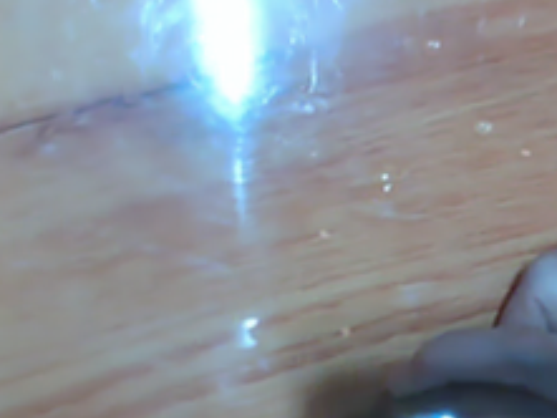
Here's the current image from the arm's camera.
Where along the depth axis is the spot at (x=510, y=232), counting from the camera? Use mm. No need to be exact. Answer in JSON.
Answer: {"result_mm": 293}
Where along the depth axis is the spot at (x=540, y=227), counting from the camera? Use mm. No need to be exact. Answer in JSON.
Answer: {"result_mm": 293}
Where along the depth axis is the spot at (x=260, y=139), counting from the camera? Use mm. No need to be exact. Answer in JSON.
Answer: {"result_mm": 292}
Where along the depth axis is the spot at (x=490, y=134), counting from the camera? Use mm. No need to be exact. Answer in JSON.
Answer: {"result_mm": 292}
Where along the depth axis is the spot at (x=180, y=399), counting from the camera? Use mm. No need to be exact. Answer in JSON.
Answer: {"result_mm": 293}
